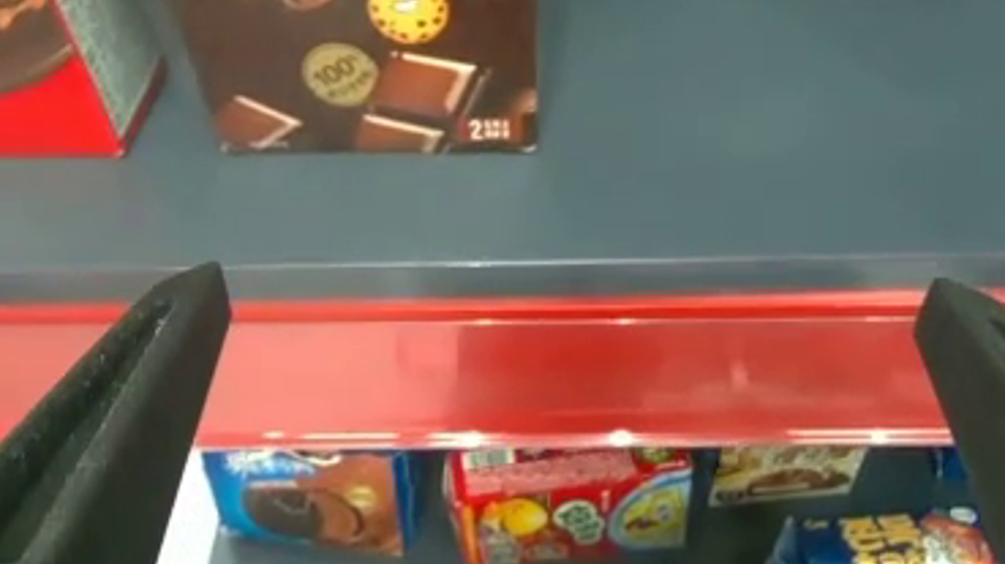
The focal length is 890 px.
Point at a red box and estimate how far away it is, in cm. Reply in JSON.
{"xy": [546, 505], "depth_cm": 52.5}
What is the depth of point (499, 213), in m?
0.221
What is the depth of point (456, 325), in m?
0.211
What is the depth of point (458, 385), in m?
0.220
